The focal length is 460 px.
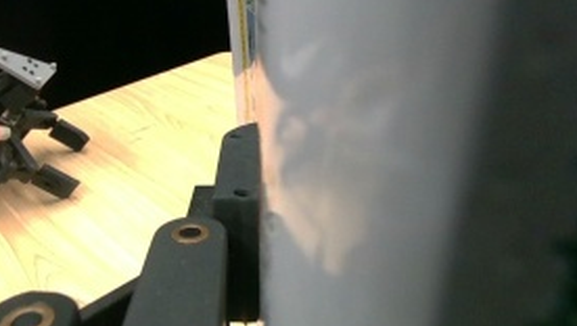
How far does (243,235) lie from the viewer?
3.65 inches

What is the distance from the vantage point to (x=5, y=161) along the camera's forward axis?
38.6 cm

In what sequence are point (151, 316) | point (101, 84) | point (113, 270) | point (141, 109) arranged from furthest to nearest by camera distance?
point (101, 84), point (141, 109), point (113, 270), point (151, 316)

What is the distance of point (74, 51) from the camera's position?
1352 millimetres

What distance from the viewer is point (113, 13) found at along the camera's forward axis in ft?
4.58

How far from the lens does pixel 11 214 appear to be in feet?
1.39

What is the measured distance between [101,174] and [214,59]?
0.36 metres

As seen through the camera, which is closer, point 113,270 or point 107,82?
point 113,270

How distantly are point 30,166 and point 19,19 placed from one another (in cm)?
99.9

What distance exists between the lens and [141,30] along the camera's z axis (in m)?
1.50

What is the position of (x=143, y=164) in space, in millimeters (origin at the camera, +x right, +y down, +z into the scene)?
(-162, 1, 498)

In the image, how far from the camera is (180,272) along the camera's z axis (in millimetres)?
73

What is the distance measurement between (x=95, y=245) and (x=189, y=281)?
13.97 inches

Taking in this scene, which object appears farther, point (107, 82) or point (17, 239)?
point (107, 82)

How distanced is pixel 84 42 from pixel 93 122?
3.066 feet

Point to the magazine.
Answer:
[450, 141]

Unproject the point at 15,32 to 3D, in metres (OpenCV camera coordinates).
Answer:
(-0.751, -0.359, 1.181)

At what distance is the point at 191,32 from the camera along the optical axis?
1.66 metres
